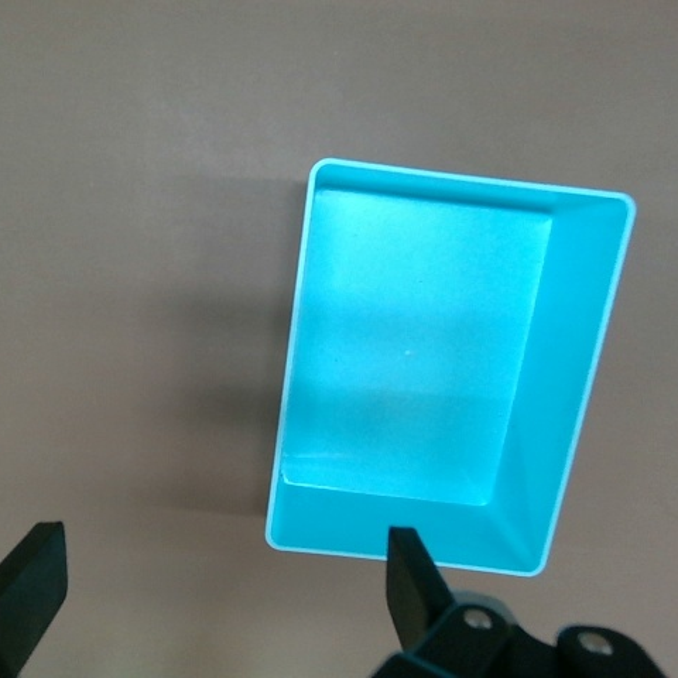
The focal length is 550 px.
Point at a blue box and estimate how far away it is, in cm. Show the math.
Position in the image: (451, 311)
Opposite edges: (289, 351), (589, 388)
Size in pixels = √((589 - 289)² + (388 - 351)²) = 302 px
True size ≈ 25.3 cm
Depth = focal length × true size / size in pixels = 550 × 25.3 / 302 = 46.1 cm
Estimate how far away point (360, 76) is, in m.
0.472
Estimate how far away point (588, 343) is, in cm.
42.4
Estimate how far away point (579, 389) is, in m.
0.427
